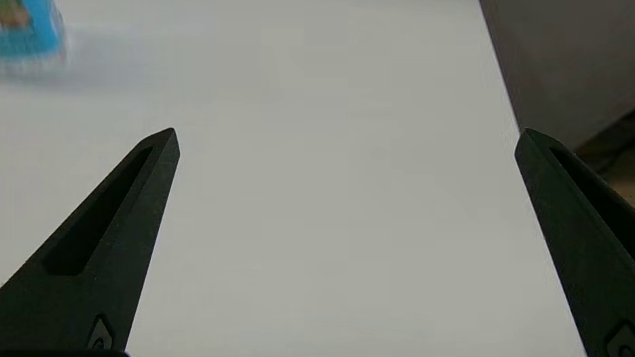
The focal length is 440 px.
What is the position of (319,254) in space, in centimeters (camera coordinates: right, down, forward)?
(0.1, 5.8, 34.3)

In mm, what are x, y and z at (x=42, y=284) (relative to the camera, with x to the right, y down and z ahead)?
(-47, 18, 74)

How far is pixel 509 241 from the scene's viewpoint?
38.4 centimetres

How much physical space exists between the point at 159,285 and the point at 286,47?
0.250 metres

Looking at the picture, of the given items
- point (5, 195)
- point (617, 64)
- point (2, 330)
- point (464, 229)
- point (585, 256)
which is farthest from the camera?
point (617, 64)

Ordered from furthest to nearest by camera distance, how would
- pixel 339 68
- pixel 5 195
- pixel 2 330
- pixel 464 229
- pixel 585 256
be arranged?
pixel 339 68 > pixel 464 229 > pixel 5 195 > pixel 585 256 > pixel 2 330

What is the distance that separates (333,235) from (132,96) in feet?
0.686

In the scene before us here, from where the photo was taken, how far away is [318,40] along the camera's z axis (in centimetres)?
44.1

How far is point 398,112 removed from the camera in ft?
1.382

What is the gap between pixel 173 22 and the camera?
0.415 meters

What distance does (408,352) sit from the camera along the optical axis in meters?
0.325

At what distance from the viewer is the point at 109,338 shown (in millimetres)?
82

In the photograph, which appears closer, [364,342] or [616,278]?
[616,278]

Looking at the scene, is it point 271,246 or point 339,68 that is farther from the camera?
point 339,68

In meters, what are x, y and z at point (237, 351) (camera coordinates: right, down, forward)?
(-0.055, 0.118, 0.301)

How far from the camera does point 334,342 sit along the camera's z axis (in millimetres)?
316

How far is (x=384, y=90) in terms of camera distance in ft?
1.410

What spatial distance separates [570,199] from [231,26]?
38.8cm

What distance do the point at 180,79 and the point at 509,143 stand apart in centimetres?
32.0

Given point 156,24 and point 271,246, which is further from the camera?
point 156,24

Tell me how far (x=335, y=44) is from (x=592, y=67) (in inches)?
19.41

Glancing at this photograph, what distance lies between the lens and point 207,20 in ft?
1.395

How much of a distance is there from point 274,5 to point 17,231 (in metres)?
0.312
